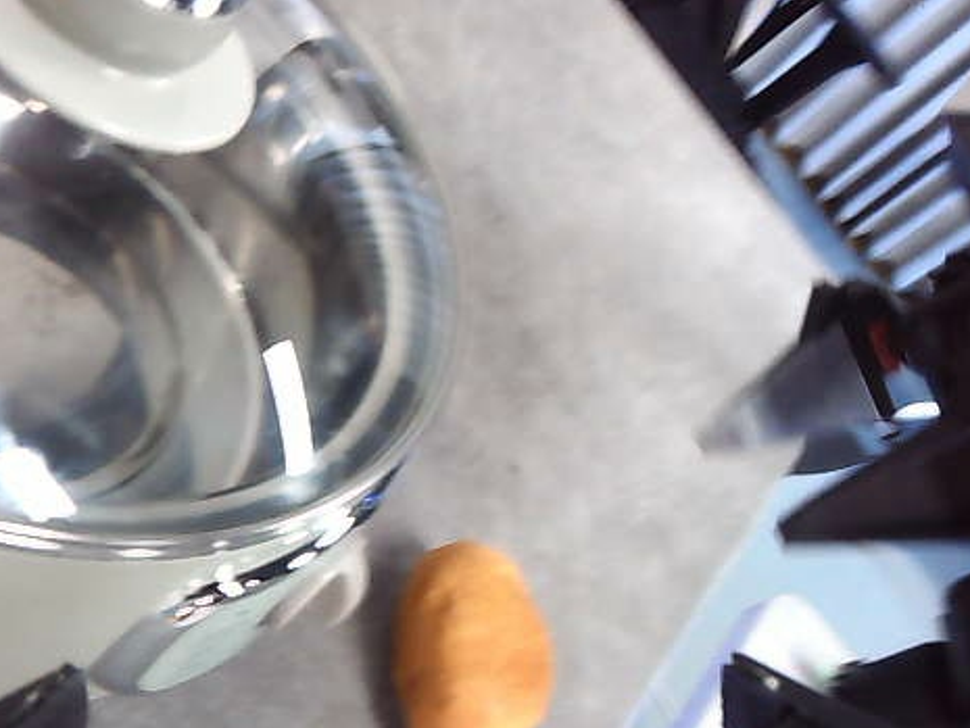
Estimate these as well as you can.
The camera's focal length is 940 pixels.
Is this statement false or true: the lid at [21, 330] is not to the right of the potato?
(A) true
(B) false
A
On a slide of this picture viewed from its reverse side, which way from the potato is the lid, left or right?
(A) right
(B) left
A
